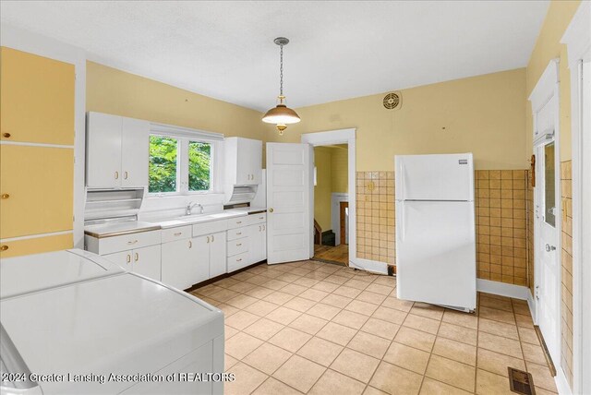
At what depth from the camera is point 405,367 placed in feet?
7.07

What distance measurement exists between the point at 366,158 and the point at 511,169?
1.80 m

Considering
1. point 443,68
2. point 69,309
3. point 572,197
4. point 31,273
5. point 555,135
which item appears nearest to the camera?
point 69,309

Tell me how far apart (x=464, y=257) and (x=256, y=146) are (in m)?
3.37

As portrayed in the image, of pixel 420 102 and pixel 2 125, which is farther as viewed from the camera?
pixel 420 102

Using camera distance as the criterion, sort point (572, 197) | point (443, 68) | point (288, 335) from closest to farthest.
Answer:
1. point (572, 197)
2. point (288, 335)
3. point (443, 68)

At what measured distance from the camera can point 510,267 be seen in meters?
3.42

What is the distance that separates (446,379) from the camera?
2.03m

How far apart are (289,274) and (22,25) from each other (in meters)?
3.88

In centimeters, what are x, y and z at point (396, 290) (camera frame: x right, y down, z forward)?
(121, 111, 345)

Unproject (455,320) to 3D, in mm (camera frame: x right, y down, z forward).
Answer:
(1595, 1227, 2857)

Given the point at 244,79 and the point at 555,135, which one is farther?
the point at 244,79

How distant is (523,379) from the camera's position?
202 cm

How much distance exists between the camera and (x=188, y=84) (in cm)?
388

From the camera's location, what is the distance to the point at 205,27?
2.46m

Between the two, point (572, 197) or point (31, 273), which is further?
point (572, 197)

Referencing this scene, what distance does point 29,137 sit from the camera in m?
2.32

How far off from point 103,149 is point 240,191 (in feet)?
7.16

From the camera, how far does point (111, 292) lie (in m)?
0.94

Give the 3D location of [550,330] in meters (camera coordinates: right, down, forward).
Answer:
(1.99, 1.04, 2.24)

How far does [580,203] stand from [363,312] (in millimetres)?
2090

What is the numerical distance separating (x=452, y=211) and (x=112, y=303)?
301 centimetres

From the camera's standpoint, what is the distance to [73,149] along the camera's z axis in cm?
260
